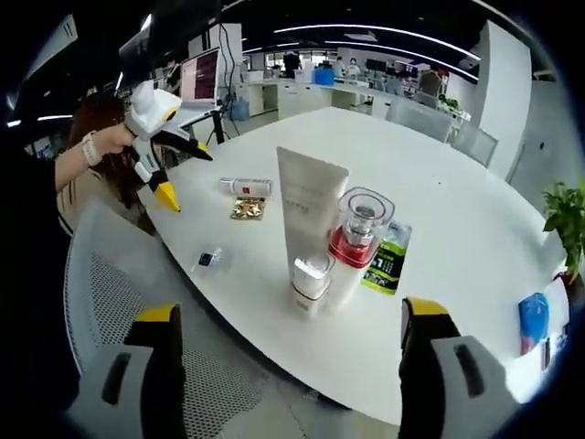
what's the gap in depth from the small white-capped jar at pixel x=311, y=283 to the point at x=326, y=102
(Unit: m)
2.352 m
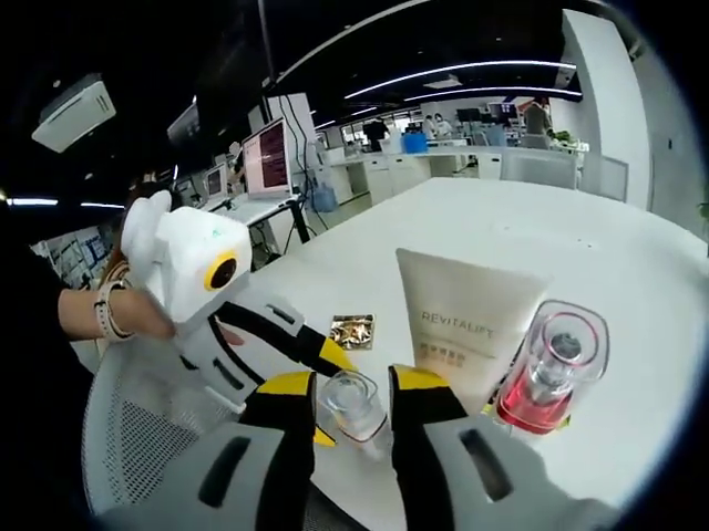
what's the gap in depth from the point at x=298, y=329 to the point at x=337, y=264
(Unit: m)
0.327 m
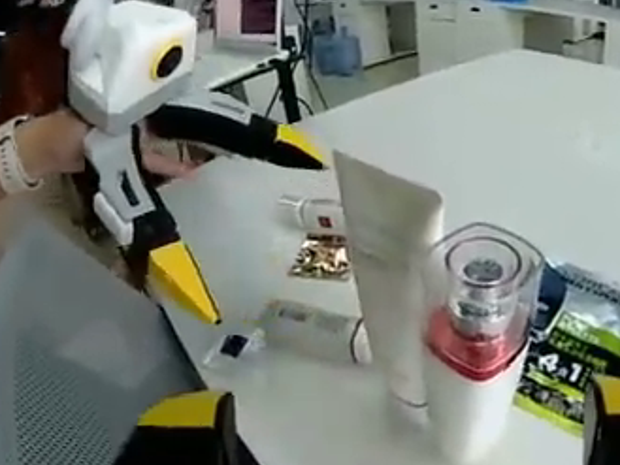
what's the gap in depth from the point at x=217, y=407 to the white tube at pixel x=391, y=262
(Unit: m)
0.066 m
